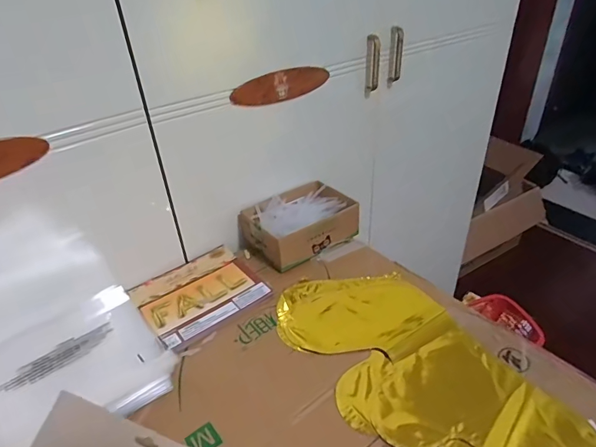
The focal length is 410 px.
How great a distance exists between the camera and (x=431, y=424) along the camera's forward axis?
0.481 m

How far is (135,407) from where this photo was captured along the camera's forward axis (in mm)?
493

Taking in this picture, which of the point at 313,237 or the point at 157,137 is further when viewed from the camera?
the point at 313,237

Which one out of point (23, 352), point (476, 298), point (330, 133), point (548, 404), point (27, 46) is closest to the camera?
point (548, 404)

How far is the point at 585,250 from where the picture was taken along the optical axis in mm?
2166

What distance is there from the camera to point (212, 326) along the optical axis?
1.988 feet

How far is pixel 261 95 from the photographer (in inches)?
26.54

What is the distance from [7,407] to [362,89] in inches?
29.99

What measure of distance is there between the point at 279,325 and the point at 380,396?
0.176m

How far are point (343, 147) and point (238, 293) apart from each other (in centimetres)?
43.1

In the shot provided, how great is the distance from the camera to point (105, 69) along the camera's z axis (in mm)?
690

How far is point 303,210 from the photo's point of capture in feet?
2.531

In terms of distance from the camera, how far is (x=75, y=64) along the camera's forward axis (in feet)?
2.202

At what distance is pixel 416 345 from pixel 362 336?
7.3 cm

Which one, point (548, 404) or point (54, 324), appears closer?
point (548, 404)

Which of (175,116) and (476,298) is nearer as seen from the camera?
(175,116)

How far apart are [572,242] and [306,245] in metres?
1.999

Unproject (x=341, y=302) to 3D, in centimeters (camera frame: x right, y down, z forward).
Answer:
(6.6, 12.1, 62.4)

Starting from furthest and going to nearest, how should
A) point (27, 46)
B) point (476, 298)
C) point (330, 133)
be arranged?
point (476, 298), point (330, 133), point (27, 46)

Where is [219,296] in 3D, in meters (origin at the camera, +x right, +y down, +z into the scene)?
(-0.125, 0.117, 0.656)

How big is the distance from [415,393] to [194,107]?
20.05 inches

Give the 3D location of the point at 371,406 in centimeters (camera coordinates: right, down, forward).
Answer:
(8.8, 22.0, 49.3)

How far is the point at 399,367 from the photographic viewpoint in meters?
0.531
